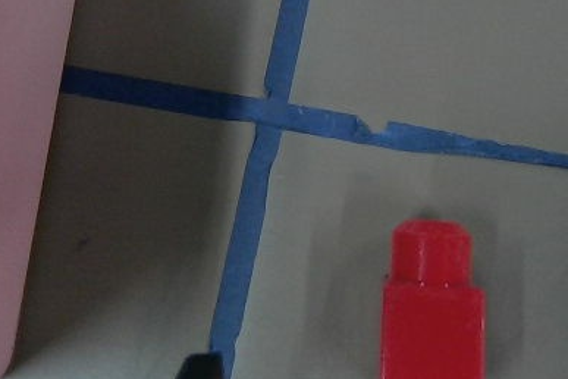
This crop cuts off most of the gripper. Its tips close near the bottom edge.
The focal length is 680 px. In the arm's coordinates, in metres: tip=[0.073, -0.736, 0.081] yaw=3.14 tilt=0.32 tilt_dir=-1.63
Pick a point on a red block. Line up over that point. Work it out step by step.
Red block: pixel (433, 309)
Spot straight below the gripper: (397, 350)
Error right in the picture ≈ 0.011 m
Error up in the picture ≈ 0.012 m
Picture right, in the arm's axes = (cos(yaw), sin(yaw)) = (cos(3.14), sin(3.14)) = (-1.000, 0.002)
Picture up, in the arm's axes = (-sin(yaw), cos(yaw)) = (-0.002, -1.000)
Move = error right × picture right + error up × picture up = 0.011 × (-1.000, 0.002) + 0.012 × (-0.002, -1.000) = (-0.011, -0.012) m
Target = tip + move = (0.073, -0.736) + (-0.011, -0.012) = (0.062, -0.748) m
Length of the move = √((-0.011)² + (-0.012)²) = 0.016 m
Lined up before moving (within 0.02 m)? 0.016 < 0.02, so yes
